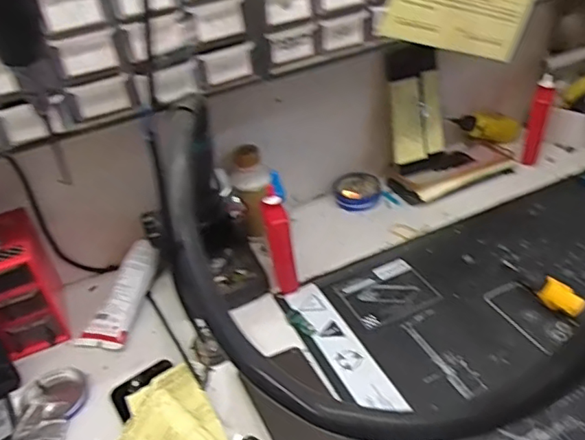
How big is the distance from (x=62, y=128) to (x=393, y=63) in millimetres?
410

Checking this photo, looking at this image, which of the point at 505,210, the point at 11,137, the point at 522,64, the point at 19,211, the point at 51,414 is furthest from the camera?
the point at 522,64

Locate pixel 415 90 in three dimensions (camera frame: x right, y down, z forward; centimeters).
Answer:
(15.7, -16.5, 70.6)

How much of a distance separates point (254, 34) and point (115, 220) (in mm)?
345

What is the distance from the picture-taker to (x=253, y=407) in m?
0.50

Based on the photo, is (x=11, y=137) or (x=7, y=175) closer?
(x=11, y=137)

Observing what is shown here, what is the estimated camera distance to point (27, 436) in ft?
1.59

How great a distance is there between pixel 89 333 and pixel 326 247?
28.9 cm

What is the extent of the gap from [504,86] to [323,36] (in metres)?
0.41

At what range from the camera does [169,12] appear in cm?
44.2

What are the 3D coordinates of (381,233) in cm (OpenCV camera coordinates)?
(11.0, 1.7, 67.8)

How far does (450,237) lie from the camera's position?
663mm

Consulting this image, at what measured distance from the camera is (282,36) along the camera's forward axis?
0.49 m

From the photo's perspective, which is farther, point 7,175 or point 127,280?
point 127,280

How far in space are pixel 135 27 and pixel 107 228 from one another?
33.7cm

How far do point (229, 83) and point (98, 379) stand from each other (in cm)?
32.1

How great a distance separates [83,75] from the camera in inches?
17.24

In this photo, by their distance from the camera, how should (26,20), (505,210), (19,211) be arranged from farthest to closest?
1. (505,210)
2. (19,211)
3. (26,20)

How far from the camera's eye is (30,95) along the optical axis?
0.42 m

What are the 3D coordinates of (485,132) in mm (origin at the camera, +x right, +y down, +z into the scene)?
(271, -123, 778)

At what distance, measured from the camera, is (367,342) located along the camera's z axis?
0.54 metres

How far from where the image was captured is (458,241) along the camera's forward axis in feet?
2.15

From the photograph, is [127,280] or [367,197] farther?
[367,197]
